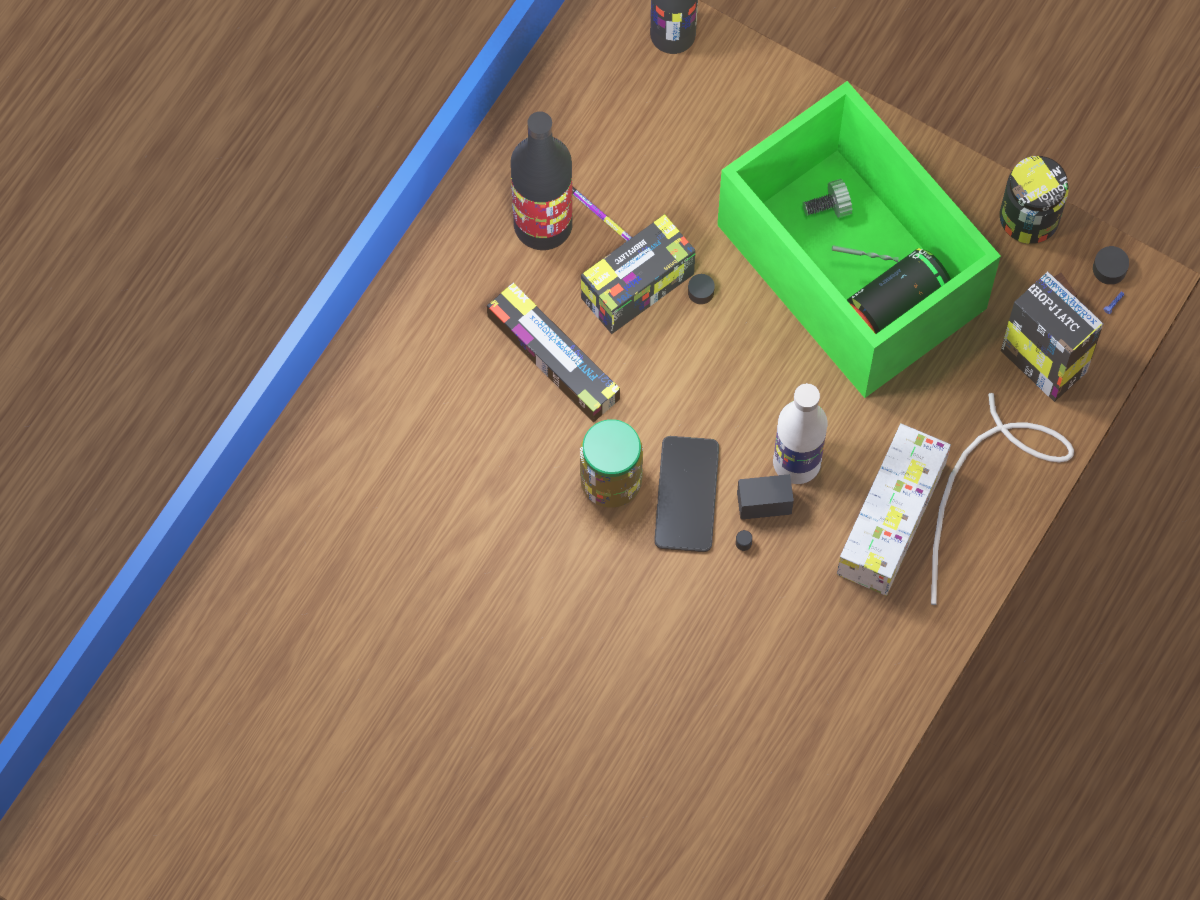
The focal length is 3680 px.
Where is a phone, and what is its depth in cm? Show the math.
Location: (686, 494)
Opposite edges: (682, 550), (691, 437)
Apparent span = sqrt((691 - 682)**2 + (550 - 437)**2) = 113 px
Real span ~ 14.7 cm
Depth = focal length * real span / apparent span = 3680 * 14.7 / 113 = 478.7 cm
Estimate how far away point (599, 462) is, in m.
4.47
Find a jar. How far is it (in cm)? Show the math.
Location: (1034, 199)
Opposite edges: (1004, 192), (1063, 207)
Apparent span = sqrt((1063 - 1004)**2 + (207 - 192)**2) = 61 px
Real span ~ 7.6 cm
Depth = focal length * real span / apparent span = 3680 * 7.6 / 61 = 458.5 cm
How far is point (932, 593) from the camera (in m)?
4.54
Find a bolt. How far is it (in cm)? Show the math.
Location: (831, 201)
Opposite edges: (803, 208), (848, 195)
Apparent span = sqrt((848 - 803)**2 + (208 - 195)**2) = 47 px
Real span ~ 6.0 cm
Depth = focal length * real span / apparent span = 3680 * 6.0 / 47 = 469.8 cm
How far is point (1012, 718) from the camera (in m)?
5.20
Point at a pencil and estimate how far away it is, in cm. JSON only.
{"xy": [600, 214], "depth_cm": 471.4}
